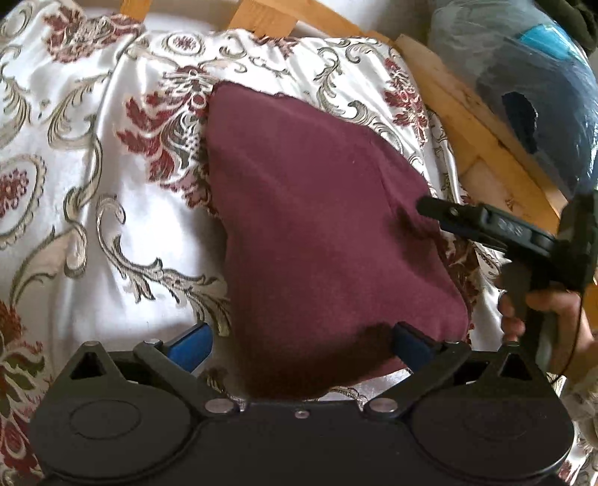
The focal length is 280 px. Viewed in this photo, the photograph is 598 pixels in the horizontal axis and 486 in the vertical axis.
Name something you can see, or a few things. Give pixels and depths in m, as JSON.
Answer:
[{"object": "floral satin bedspread", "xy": [86, 209], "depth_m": 0.135}]

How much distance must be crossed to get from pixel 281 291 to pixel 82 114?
0.230m

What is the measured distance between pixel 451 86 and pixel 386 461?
64.8 cm

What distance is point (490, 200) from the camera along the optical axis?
1.471ft

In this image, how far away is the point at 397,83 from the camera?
1.270 ft

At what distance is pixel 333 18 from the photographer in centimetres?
39.2

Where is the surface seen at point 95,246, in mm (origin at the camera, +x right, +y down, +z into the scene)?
(-127, -7, 137)

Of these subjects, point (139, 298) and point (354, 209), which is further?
point (354, 209)

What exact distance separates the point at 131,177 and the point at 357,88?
0.338 meters

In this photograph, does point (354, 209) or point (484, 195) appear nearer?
point (354, 209)

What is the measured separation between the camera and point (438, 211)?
0.218 metres

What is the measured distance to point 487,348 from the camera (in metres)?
0.264

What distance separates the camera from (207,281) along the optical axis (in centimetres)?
18.2

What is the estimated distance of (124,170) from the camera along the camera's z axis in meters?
0.172

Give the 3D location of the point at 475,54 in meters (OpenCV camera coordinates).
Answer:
(0.317, -0.372, 0.334)

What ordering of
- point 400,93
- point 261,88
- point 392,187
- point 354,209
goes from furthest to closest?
point 400,93 > point 261,88 > point 392,187 > point 354,209

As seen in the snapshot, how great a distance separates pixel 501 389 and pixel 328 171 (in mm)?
184

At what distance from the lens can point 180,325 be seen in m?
0.159
